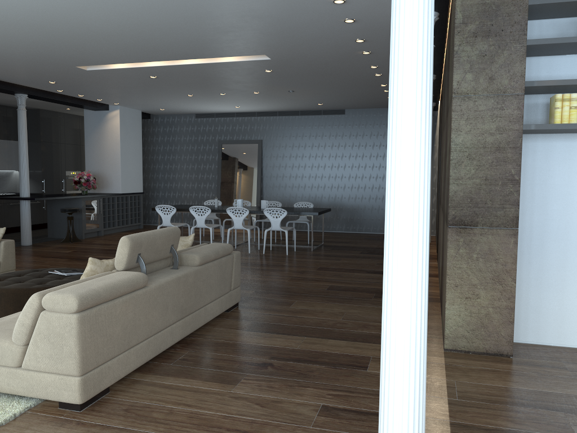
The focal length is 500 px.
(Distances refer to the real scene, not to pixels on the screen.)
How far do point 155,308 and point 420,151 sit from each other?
2.50 metres

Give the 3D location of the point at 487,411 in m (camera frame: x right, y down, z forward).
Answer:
(1.18, 1.16, 2.97)

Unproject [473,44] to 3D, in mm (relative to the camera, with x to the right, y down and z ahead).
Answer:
(1393, -1296, 3761)

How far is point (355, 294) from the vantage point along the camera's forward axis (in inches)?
232

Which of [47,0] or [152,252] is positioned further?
[47,0]

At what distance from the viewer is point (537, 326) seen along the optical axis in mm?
4168

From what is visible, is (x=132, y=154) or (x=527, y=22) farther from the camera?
(x=132, y=154)

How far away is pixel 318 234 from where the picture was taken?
464 inches

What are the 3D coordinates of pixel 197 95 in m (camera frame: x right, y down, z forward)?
(-1.85, -2.46, 10.16)

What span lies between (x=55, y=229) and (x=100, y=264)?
813cm

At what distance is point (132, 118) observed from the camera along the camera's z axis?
12248 millimetres

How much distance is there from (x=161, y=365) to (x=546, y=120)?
356 centimetres

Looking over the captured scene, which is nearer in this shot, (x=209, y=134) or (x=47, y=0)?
(x=47, y=0)

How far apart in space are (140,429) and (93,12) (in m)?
4.07

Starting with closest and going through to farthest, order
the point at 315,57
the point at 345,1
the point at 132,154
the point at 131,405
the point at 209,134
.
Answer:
1. the point at 131,405
2. the point at 345,1
3. the point at 315,57
4. the point at 132,154
5. the point at 209,134

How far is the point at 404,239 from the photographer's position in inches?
74.9

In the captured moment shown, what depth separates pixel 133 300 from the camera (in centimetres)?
340

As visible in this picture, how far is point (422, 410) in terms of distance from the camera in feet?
6.48

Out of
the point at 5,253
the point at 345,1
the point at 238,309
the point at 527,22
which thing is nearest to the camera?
the point at 527,22

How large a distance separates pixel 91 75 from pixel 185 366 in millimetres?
6200

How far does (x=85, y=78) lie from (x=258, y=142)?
5070mm

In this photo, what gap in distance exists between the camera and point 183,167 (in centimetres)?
1341

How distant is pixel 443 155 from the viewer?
6.33 m
